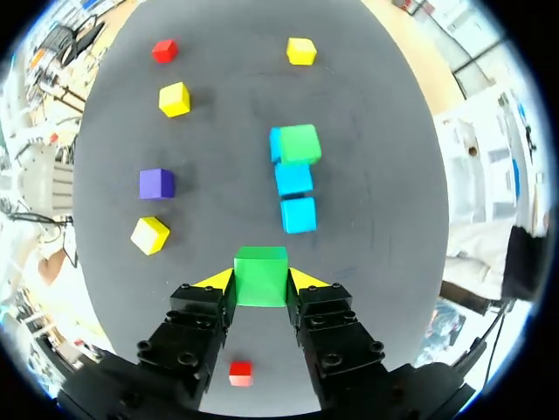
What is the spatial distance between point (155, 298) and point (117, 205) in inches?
5.36

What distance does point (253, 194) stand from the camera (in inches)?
7.84

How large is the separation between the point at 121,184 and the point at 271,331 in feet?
0.908

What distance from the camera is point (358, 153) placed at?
0.677 ft

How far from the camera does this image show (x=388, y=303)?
209mm

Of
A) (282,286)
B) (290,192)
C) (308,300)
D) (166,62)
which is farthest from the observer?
(166,62)

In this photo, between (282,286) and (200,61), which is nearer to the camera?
(282,286)

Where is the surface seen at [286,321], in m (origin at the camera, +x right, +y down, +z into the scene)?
(0.023, 0.149, 0.199)

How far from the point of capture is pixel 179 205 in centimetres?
19.5

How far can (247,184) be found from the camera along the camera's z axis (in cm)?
19.9

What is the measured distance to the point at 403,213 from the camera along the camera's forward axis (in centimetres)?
21.0

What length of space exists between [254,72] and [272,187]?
160 mm

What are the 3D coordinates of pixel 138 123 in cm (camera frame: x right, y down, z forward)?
(-17.9, -11.1, 19.2)

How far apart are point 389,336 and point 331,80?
42.9 cm

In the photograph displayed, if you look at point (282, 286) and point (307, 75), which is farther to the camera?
point (307, 75)

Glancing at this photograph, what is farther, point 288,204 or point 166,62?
point 166,62

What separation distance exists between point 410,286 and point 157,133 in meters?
0.435

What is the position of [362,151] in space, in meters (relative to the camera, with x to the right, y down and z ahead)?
(0.121, -0.066, 0.207)

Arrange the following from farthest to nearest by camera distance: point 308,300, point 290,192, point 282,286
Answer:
point 290,192, point 282,286, point 308,300

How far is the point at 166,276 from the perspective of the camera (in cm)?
19.2

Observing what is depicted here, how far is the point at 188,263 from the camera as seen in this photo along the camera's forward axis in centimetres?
19.4

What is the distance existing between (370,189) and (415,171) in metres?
0.099

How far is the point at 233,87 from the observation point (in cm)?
19.9
